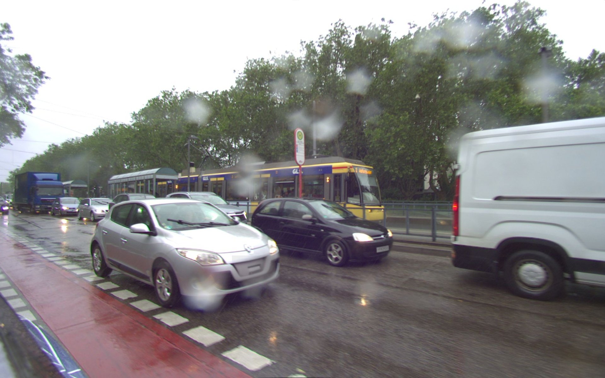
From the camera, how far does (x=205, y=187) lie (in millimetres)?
21005

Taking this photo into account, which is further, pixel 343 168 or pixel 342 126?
pixel 342 126

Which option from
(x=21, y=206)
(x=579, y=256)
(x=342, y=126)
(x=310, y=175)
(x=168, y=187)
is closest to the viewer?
(x=579, y=256)

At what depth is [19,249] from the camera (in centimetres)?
957

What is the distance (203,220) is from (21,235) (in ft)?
41.9

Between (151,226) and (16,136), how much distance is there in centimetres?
3982

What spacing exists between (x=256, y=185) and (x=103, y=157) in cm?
7556

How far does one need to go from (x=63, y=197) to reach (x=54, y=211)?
5363mm

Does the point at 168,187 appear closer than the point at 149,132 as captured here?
Yes

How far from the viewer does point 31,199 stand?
29.1 metres

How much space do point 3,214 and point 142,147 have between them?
27301 mm

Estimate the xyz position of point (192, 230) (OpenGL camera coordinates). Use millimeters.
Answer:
(-1827, -719, -5467)

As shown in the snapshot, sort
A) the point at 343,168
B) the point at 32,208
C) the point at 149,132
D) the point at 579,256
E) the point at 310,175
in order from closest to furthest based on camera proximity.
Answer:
1. the point at 579,256
2. the point at 343,168
3. the point at 310,175
4. the point at 32,208
5. the point at 149,132

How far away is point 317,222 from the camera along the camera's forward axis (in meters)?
6.89

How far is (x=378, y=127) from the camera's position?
30.1m

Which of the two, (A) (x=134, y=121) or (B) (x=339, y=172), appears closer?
(B) (x=339, y=172)

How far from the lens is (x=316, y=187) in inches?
582

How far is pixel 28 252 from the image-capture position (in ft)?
30.1

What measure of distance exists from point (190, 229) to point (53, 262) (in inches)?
191

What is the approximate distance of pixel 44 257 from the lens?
8287mm

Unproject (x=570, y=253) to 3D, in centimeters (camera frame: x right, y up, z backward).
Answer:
(350, -82, -404)

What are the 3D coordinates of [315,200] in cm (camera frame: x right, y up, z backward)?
(90, -60, -1563)

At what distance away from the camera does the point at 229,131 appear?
126 feet
